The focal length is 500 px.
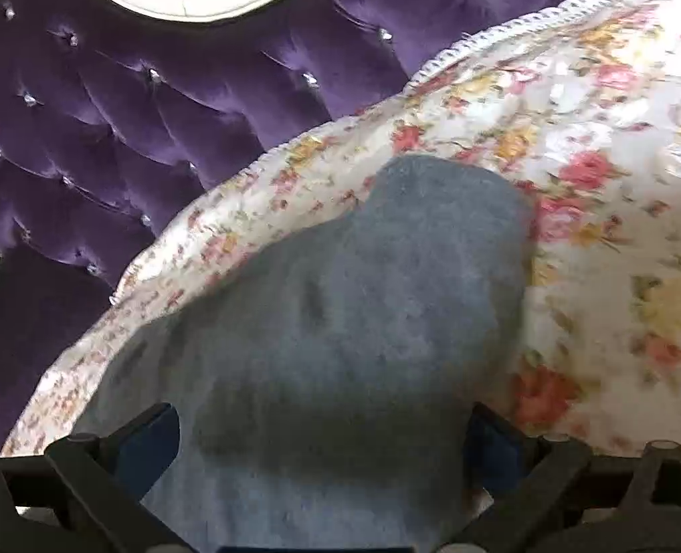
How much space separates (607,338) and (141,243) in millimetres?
625

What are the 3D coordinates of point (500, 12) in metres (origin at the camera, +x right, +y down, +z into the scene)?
(0.138, -0.226, 0.368)

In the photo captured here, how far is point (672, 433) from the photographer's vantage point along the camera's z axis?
95 mm

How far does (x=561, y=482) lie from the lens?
2.89 inches

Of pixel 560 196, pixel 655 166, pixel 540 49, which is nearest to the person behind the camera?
pixel 655 166

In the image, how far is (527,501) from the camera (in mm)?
69

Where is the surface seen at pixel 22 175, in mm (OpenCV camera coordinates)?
(-444, -147, 586)

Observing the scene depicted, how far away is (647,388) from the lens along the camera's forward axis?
0.11 metres

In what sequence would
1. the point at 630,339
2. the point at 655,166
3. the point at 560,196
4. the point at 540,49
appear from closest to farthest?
the point at 630,339 → the point at 655,166 → the point at 560,196 → the point at 540,49

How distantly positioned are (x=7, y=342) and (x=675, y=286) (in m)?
0.68

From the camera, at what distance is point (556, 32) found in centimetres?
26.0

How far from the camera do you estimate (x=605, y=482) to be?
0.08 meters

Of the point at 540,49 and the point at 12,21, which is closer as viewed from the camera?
the point at 540,49

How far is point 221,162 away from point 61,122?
9.31 inches

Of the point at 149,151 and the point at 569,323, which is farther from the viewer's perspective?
the point at 149,151

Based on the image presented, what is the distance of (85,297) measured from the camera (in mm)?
611

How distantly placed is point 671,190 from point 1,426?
26.65 inches

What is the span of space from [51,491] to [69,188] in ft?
2.11

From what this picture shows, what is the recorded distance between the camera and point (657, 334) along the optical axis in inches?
4.50

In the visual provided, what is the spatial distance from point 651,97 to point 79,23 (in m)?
0.62

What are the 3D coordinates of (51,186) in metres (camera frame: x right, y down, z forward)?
(-0.399, -0.129, 0.600)

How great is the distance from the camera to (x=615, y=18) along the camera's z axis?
227 millimetres

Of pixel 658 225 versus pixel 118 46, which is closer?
pixel 658 225
